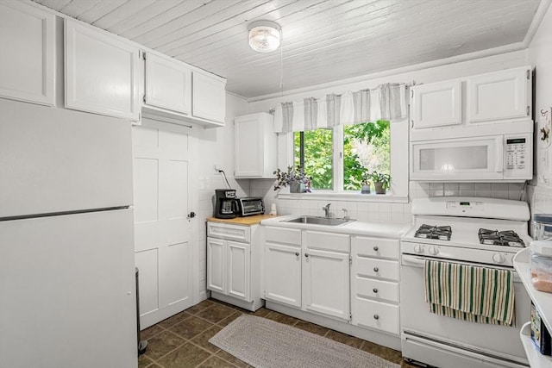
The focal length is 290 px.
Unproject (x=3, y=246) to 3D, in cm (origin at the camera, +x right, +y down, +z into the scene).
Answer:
(-121, 28, 127)

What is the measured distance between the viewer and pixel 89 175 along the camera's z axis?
1566mm

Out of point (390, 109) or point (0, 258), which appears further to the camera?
point (390, 109)

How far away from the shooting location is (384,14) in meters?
1.91

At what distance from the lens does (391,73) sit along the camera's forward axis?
2.87m

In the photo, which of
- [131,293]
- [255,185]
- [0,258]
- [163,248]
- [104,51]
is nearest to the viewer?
[0,258]

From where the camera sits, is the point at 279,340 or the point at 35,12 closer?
the point at 35,12

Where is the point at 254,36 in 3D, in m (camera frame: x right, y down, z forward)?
(-0.16, -1.05, 2.04)

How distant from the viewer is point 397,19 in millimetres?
1975

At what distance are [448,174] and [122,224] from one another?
238 centimetres

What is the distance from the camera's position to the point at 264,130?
3463 mm

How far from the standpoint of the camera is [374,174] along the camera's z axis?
3020 mm

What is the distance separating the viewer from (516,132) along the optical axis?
2.04 meters

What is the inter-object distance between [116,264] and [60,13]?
168cm

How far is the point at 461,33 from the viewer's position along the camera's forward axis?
2166 millimetres

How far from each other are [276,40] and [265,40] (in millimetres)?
88

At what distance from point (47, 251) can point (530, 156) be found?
300 cm

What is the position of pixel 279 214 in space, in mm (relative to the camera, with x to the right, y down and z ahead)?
(38, 382, 3623)

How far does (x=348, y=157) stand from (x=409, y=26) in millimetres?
1457

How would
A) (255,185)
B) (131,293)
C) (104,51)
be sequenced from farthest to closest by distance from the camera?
(255,185) > (104,51) > (131,293)

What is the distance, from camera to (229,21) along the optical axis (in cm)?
200

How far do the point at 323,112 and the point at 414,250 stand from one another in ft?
5.95

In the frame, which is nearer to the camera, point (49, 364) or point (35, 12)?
point (49, 364)
